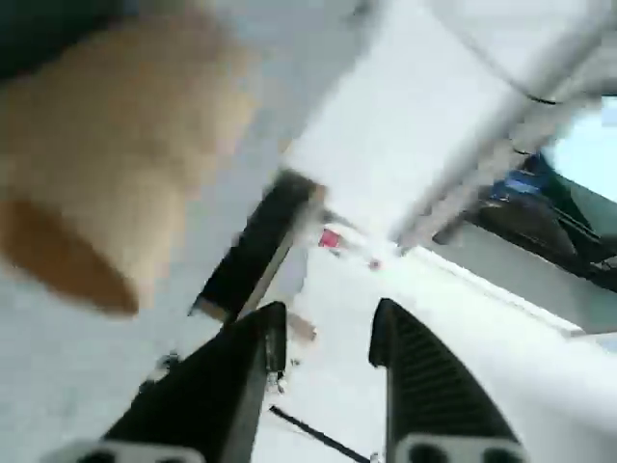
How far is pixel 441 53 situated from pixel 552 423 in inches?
68.79

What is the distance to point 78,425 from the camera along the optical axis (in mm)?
327

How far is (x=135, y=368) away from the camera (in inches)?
15.00

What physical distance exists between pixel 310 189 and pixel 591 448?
1.667 meters

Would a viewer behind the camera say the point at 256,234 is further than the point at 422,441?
Yes

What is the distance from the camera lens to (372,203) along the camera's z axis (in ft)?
3.098

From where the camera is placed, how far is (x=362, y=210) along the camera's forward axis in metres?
0.997

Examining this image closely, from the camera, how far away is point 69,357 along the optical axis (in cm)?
25.7

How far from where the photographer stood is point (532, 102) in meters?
0.534

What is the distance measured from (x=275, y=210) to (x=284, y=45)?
2.924 ft

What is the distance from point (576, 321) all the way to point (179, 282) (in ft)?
3.969

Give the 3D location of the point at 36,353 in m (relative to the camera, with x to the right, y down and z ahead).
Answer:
(-0.143, 0.061, 0.220)

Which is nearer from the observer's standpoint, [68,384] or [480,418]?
[480,418]

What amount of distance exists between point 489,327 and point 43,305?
4.675ft

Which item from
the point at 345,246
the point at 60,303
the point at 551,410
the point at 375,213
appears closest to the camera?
the point at 60,303

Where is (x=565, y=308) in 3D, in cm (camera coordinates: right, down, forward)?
(69.1, 21.4, 122.7)

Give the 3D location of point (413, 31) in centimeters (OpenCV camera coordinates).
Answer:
(11.5, -24.6, 53.6)

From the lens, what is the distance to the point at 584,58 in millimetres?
456

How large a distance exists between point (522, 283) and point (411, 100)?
0.807 m

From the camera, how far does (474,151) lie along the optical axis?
0.654 metres

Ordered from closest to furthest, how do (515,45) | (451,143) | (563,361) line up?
1. (515,45)
2. (451,143)
3. (563,361)

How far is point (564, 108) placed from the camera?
51.3 centimetres

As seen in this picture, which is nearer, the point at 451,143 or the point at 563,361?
the point at 451,143
